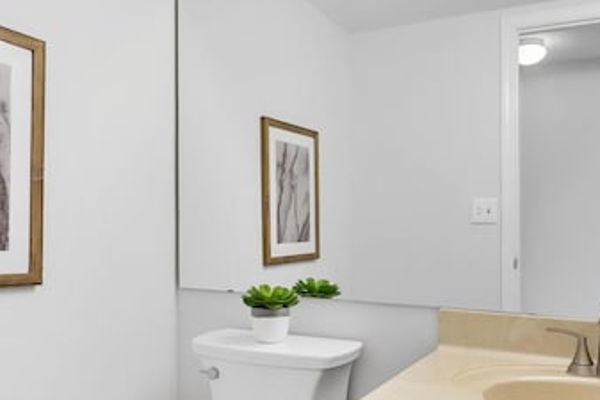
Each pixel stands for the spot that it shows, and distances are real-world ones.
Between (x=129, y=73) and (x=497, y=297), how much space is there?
133 cm

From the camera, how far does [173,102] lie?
7.02ft

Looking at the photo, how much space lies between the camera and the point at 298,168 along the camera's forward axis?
188 cm

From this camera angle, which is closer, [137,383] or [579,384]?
[579,384]

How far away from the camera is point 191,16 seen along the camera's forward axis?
83.8 inches

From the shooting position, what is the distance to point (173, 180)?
7.00 feet

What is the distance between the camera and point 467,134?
1585 mm

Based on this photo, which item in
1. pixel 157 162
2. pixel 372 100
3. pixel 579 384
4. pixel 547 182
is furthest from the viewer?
pixel 157 162

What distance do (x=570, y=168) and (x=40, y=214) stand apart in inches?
55.2

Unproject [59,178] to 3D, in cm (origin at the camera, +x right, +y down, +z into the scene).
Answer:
(-67, -6, 175)

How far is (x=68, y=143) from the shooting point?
177 centimetres

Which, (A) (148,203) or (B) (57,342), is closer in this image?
(B) (57,342)

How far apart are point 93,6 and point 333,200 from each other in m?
0.91

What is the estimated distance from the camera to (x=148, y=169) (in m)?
2.03

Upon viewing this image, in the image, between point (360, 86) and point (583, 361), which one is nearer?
point (583, 361)

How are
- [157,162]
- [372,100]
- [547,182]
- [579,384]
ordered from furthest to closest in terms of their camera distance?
1. [157,162]
2. [372,100]
3. [547,182]
4. [579,384]

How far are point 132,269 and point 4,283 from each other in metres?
0.44

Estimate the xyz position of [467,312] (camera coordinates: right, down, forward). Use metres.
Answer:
(0.45, 0.30, 1.54)

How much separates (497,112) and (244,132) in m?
0.83

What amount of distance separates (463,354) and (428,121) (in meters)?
0.64

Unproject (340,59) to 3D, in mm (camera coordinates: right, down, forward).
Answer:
(128, -422, 1813)

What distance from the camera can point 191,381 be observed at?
2062 mm

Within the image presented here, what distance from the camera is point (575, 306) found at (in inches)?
55.2
